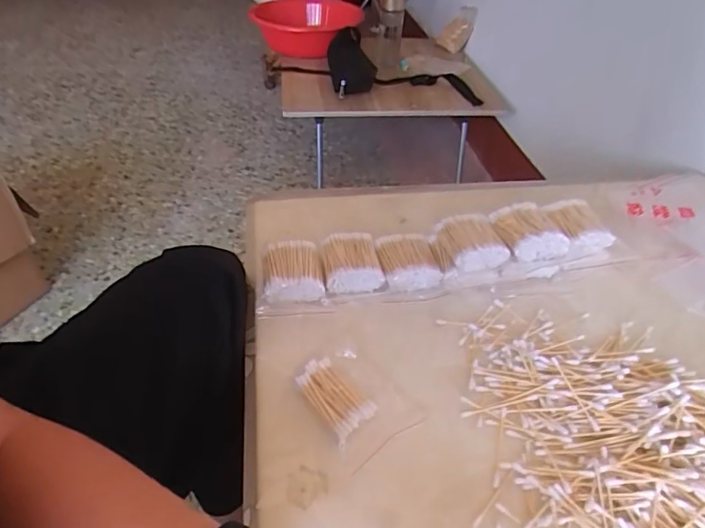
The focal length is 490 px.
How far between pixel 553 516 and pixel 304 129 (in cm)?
151.0

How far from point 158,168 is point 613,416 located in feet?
4.690

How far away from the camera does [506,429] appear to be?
1.351 feet

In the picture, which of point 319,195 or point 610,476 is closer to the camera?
point 610,476

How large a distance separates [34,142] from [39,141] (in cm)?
2.7

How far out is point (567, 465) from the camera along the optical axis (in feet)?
1.269

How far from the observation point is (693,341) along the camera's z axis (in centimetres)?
49.4

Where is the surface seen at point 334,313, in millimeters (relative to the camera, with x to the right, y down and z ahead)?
(-18, 50, 495)

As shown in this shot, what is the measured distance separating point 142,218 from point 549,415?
116.6 centimetres

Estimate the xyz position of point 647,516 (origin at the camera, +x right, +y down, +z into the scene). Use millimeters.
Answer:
(209, 179, 350)

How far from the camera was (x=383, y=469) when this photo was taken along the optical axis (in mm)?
375

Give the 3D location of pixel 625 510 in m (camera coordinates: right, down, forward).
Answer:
(0.197, 0.178, 0.356)

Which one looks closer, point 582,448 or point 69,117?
point 582,448

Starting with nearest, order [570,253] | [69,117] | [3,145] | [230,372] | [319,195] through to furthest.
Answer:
[230,372] < [570,253] < [319,195] < [3,145] < [69,117]

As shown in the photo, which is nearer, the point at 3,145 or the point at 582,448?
the point at 582,448

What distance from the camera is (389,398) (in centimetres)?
42.7

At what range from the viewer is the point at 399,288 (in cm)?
51.9

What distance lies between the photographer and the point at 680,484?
1.142ft

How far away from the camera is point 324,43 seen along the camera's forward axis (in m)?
1.499

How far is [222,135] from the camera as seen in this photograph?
170.5cm

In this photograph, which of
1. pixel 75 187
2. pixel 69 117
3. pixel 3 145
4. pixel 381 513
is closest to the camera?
pixel 381 513

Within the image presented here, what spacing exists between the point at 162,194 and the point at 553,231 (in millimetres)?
1148

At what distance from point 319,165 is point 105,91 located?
1.122m
